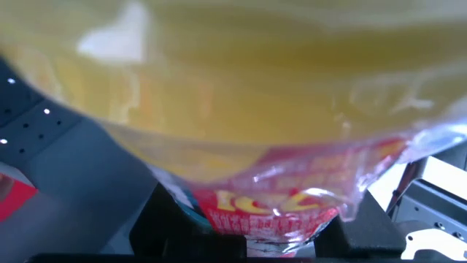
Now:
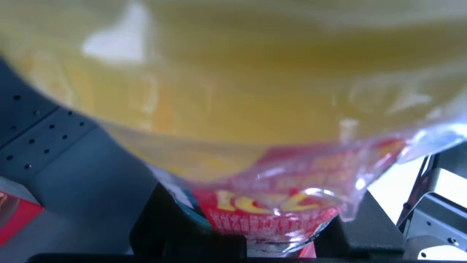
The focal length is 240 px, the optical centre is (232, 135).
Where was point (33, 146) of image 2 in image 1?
[27, 130]
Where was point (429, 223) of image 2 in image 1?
[417, 209]
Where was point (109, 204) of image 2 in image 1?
[101, 187]
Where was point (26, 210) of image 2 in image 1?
[20, 191]
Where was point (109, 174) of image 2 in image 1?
[102, 159]
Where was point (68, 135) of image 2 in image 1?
[63, 121]
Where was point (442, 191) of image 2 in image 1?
[430, 178]
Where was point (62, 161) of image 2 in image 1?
[56, 146]
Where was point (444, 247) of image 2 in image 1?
[430, 230]
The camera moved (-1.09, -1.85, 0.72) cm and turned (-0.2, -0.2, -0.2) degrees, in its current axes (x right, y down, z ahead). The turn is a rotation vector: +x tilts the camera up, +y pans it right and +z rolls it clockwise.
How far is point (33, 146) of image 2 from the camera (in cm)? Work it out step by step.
Same point in image 1: (27, 130)
Lens distortion: small
With the camera's turn undone = (27, 130) rotated by (0.2, 0.2, 0.2) degrees = (28, 128)
Parallax in y = 128 - 146 = -18 px
Pixels from centre = 128 - 135 = -7 px
Depth = (focal length · move down - pixels from centre · move ahead) / parallax = (240 · (-1.85) - (-7) · 0.72) / (-18) = (-444 - (-5.04)) / (-18) = -438.96 / (-18) = 24.4 cm
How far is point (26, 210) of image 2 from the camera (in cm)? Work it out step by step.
Same point in image 1: (20, 191)
Lens distortion: small
With the camera's turn undone = (20, 191) rotated by (0.2, 0.2, 0.2) degrees = (21, 189)
Parallax in y = 189 - 210 = -21 px
Pixels from centre = 189 - 135 = 54 px
Depth = (focal length · move down - pixels from centre · move ahead) / parallax = (240 · (-1.85) - 54 · 0.72) / (-21) = (-444 - 38.88) / (-21) = -482.88 / (-21) = 23.0 cm
